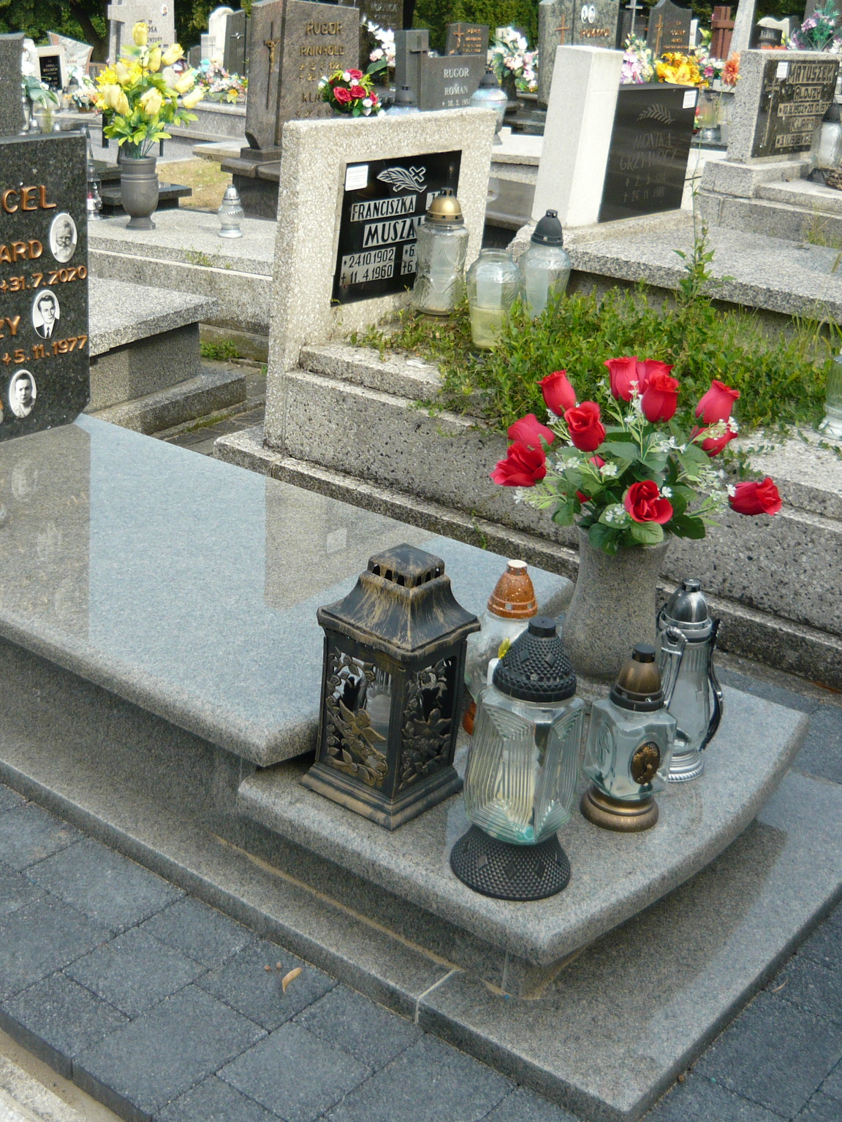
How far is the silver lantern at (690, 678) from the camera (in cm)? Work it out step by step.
Edge pixels: (683, 580), (696, 777)
True size ≈ 32.5 cm
Apparent size = √((696 − 683)² + (777 − 580)²) = 197 px
Focal length ≈ 1430 px
Distance = focal length × true size ÷ apparent size = 1430 × 32.5 ÷ 197 = 235.9 cm
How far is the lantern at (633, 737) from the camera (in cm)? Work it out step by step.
Edge pixels: (644, 642), (617, 830)
True size ≈ 29.1 cm
Apparent size = √((644 − 617)² + (830 − 642)²) = 190 px
Distance = focal length × true size ÷ apparent size = 1430 × 29.1 ÷ 190 = 219.0 cm
